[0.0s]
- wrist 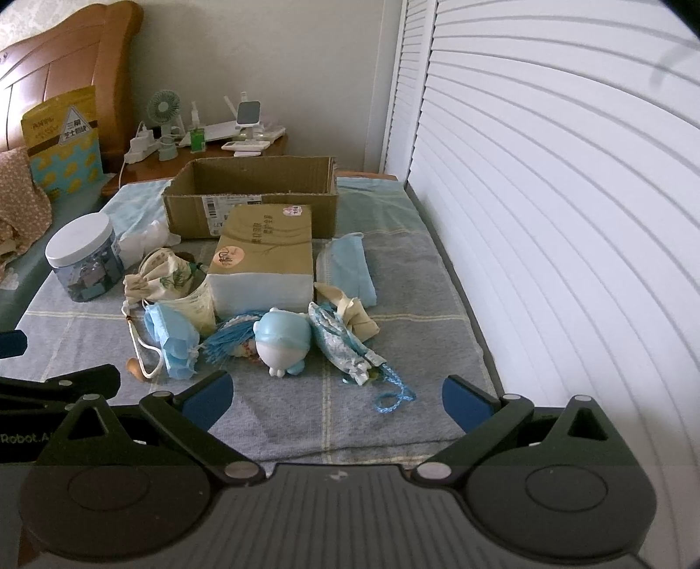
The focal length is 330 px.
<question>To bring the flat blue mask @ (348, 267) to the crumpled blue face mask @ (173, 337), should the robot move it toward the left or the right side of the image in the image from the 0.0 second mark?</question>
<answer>left</answer>
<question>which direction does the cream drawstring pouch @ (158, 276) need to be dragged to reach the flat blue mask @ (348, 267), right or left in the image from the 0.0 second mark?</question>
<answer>right</answer>
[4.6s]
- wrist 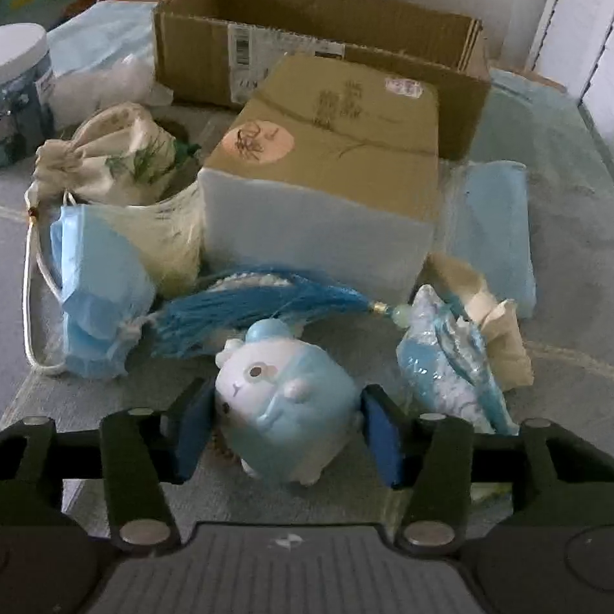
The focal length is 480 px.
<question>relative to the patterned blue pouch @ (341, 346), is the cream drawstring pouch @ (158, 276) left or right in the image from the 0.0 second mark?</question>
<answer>left</answer>
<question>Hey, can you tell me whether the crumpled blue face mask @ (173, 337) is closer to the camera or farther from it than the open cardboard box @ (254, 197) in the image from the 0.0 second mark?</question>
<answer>closer</answer>
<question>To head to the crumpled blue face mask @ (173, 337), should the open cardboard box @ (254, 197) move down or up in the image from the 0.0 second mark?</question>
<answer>down</answer>
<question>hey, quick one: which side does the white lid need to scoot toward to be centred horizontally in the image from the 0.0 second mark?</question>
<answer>right</answer>
